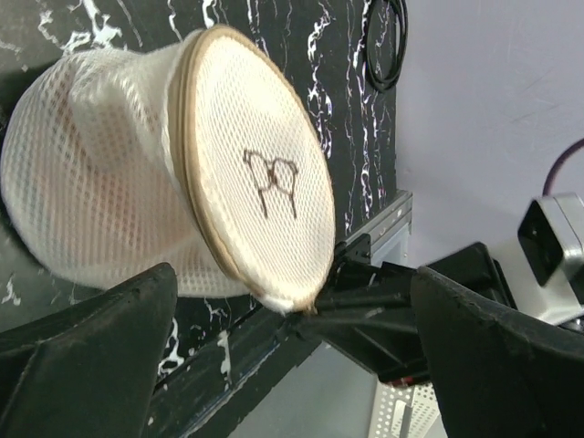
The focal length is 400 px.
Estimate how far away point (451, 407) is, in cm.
10.8
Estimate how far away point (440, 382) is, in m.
0.116
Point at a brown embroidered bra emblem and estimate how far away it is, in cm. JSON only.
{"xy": [275, 172], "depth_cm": 23.7}
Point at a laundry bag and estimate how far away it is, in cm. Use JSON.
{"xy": [164, 166], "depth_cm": 17.3}
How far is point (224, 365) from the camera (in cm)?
41.3
